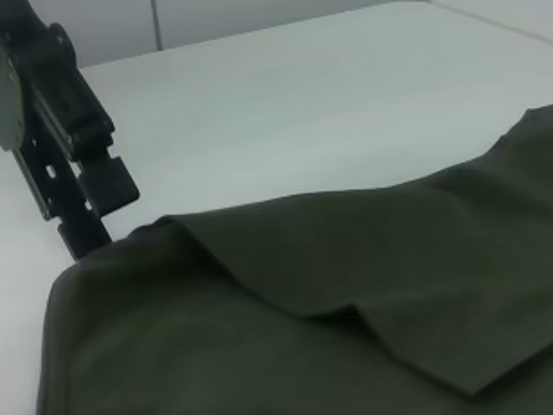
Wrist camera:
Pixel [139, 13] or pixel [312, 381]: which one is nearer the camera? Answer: Pixel [312, 381]
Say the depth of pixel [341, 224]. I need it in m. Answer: Approx. 0.480 m
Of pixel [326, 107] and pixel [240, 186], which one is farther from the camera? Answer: Pixel [326, 107]
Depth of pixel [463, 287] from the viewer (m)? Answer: Approx. 0.434 m
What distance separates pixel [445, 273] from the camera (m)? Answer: Approx. 0.445 m
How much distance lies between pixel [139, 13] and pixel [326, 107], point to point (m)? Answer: Approx. 0.258 m
